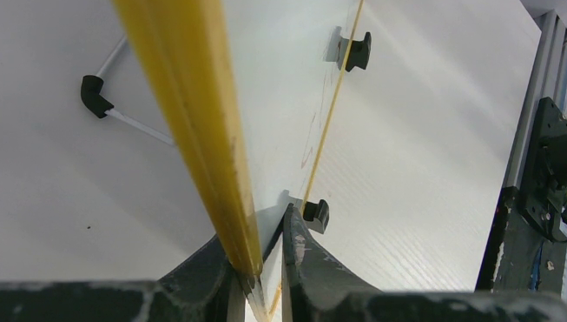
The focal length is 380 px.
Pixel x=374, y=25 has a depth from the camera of 33 cm.
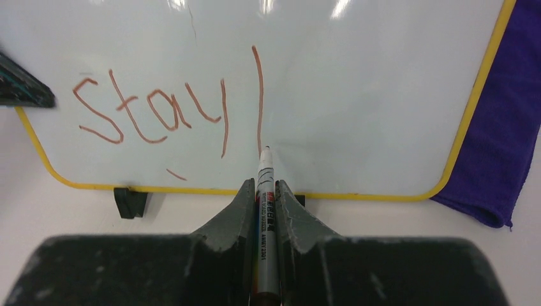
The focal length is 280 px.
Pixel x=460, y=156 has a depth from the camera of 26 cm.
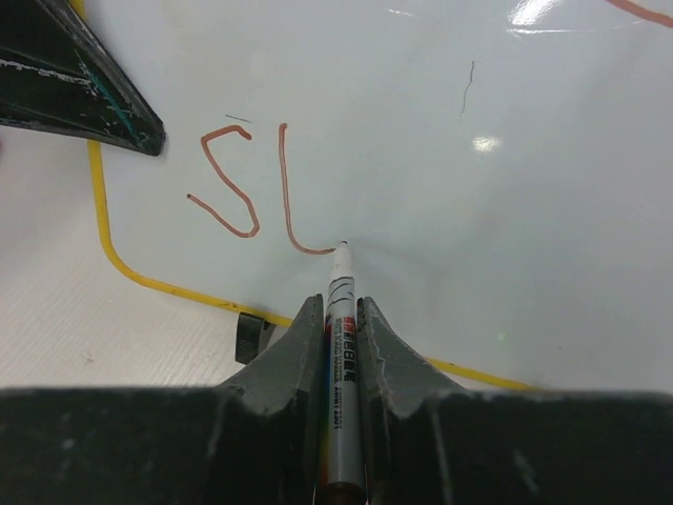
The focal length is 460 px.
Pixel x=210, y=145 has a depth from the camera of 22 cm.
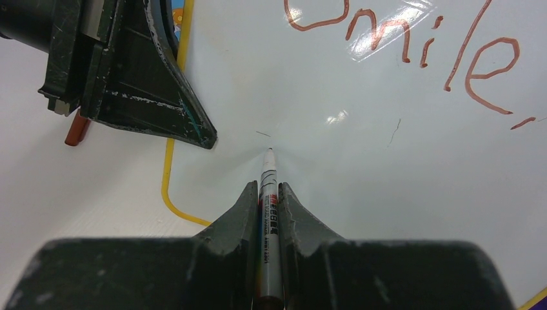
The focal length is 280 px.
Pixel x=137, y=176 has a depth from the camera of 30 cm.
